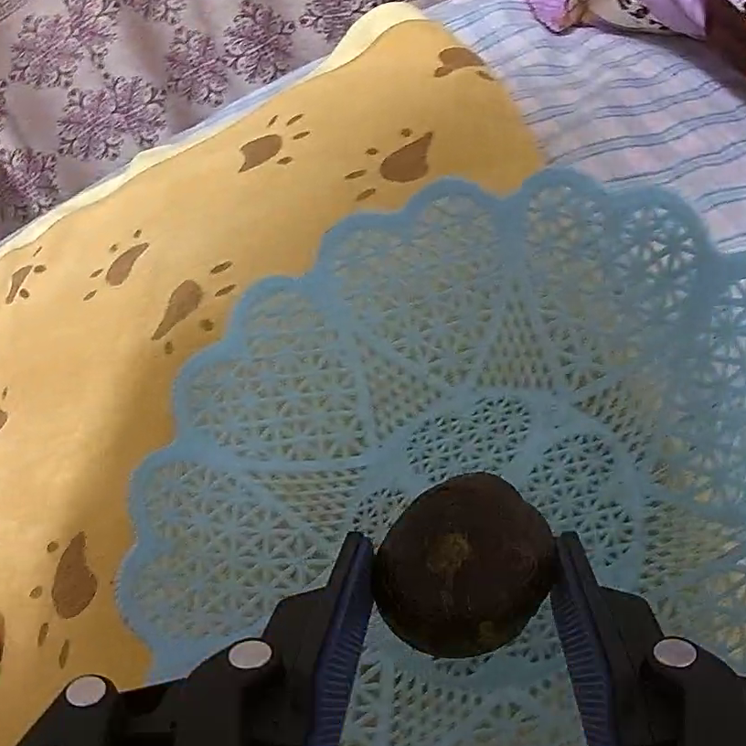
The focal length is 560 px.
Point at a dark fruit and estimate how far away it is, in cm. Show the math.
Location: (465, 566)
Edge pixels: (405, 511), (522, 628)
Size in pixels = √((522 - 405)² + (628 - 511)²) = 165 px
Real size ≈ 3.5 cm
Depth = focal length × real size / size in pixels = 560 × 3.5 / 165 = 11.9 cm
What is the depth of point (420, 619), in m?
0.110
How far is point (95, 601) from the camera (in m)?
0.206
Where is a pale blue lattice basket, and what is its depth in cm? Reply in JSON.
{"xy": [567, 339], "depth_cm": 19.3}
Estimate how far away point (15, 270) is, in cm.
40.6
